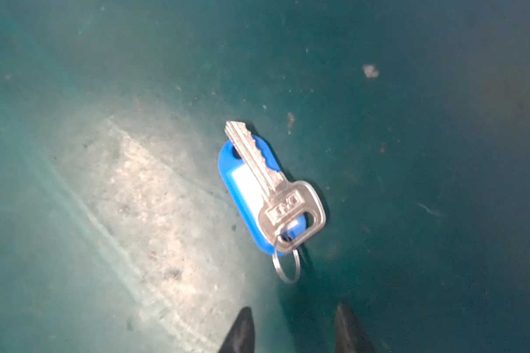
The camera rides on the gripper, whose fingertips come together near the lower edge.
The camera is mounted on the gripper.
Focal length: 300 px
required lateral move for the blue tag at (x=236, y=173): left
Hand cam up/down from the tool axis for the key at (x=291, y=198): up
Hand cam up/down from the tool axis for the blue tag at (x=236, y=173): up
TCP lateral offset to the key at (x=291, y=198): 0.1 in to the right
